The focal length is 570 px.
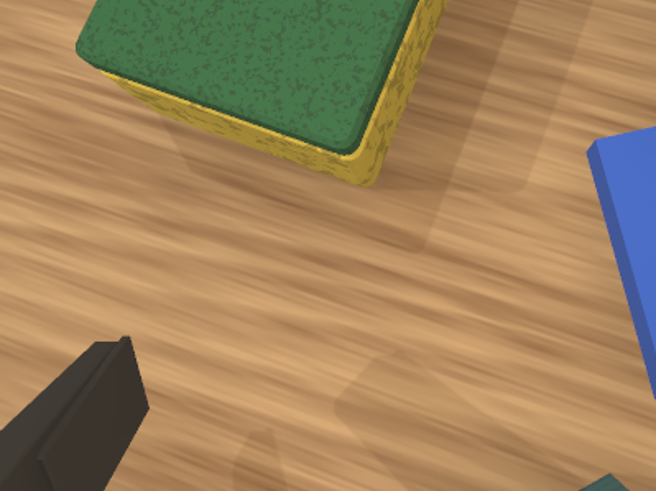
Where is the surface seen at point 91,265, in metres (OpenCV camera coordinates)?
(-0.053, 0.004, 0.138)

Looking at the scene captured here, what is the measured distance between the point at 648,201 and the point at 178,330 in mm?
103

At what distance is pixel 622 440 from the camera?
0.108 m

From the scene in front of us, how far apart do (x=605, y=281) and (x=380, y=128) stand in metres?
0.057

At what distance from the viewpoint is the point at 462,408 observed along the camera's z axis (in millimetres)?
115

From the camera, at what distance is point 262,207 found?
0.131m

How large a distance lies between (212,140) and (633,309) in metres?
0.100

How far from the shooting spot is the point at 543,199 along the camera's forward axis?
0.118 m

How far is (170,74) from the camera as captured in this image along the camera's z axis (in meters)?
0.106

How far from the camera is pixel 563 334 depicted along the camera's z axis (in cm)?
11.3

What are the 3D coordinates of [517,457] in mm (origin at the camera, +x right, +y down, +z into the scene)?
(38, 43, 112)

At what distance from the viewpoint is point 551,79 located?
0.121 meters

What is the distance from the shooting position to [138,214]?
0.137m

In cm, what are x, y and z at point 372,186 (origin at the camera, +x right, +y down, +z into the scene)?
(1.0, -1.3, 12.6)

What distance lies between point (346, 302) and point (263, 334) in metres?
0.019

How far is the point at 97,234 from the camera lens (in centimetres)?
13.9
